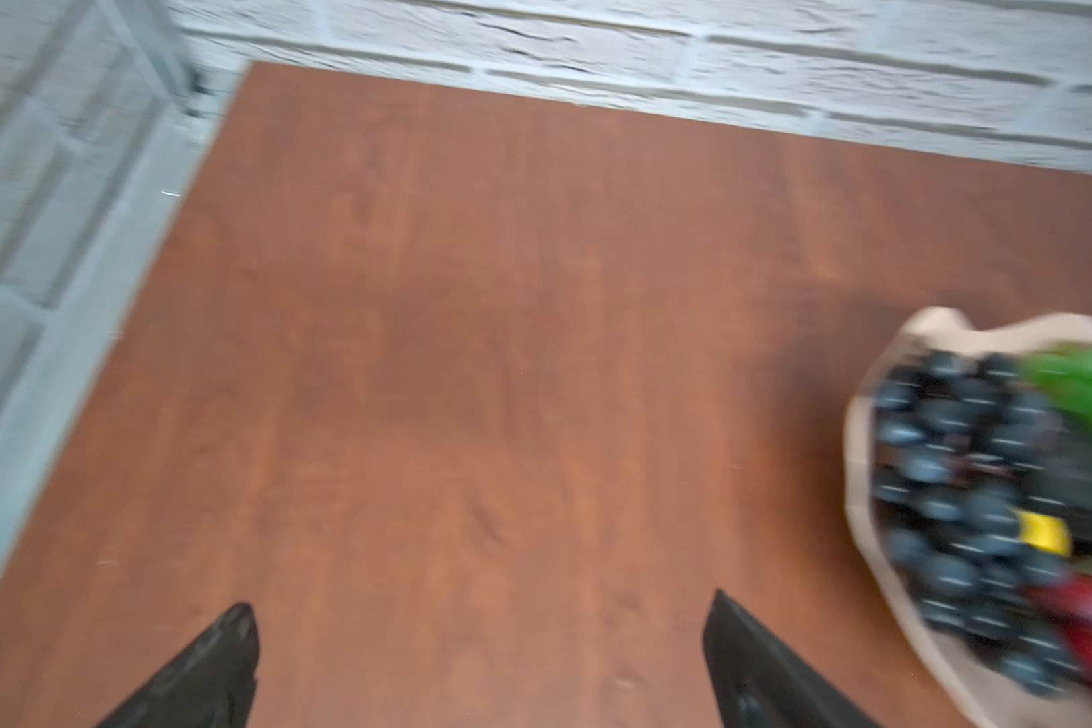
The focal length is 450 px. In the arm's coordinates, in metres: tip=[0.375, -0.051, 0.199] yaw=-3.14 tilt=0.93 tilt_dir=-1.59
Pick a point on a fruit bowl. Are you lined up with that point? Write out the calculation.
Fruit bowl: pixel (1018, 718)
Spot straight below the gripper: (469, 610)
Gap right in the picture ≈ 0.268 m
Gap up in the picture ≈ -0.045 m
Picture right, in the arm's axes = (cos(yaw), sin(yaw)) = (cos(-3.14), sin(-3.14)) = (-1.000, -0.002)
Picture up, in the arm's axes = (-sin(yaw), cos(yaw)) = (0.002, -1.000)
Move = gap right * picture right + gap up * picture up = 0.268 * (-1.000, -0.002) + (-0.045) * (0.002, -1.000) = (-0.268, 0.044) m
Target = tip + move = (0.375, -0.051) + (-0.268, 0.044) = (0.107, -0.007) m
Distance to move = sqrt((-0.268)^2 + 0.044^2) = 0.272 m
Lined up (within 0.02 m)? 0.272 >= 0.02, so no
